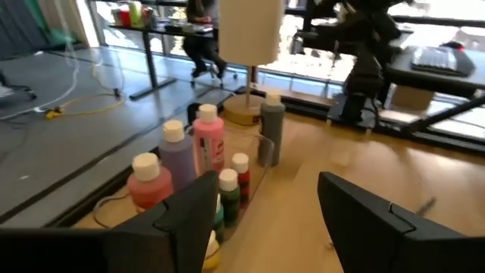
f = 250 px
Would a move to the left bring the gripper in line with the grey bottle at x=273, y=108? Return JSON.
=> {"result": false}
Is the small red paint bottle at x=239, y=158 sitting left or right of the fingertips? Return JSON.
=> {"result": "left"}
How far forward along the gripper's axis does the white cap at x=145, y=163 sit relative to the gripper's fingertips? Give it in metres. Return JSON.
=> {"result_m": 0.155}
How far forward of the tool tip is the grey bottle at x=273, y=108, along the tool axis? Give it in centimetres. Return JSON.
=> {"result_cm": 36.2}
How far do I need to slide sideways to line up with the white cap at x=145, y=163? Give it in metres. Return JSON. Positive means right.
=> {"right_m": -0.123}
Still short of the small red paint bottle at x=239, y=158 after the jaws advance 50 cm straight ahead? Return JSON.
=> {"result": false}
